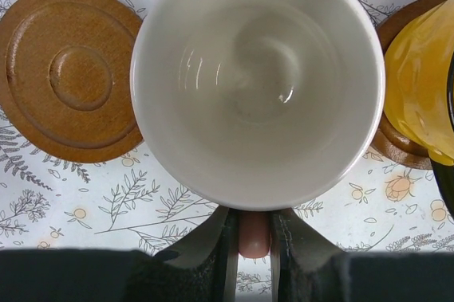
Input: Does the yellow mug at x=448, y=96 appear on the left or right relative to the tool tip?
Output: For the yellow mug at x=448, y=96, it's right.
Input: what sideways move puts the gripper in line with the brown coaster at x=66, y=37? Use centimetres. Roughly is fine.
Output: Something like 12 centimetres left.
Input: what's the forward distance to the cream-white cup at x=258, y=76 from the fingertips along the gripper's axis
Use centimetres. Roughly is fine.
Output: 5 centimetres.
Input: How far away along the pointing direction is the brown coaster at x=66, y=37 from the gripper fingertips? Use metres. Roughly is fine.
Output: The brown coaster at x=66, y=37 is 0.10 metres ahead.
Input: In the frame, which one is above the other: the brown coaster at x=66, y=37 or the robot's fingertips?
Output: The brown coaster at x=66, y=37 appears above the robot's fingertips in the frame.
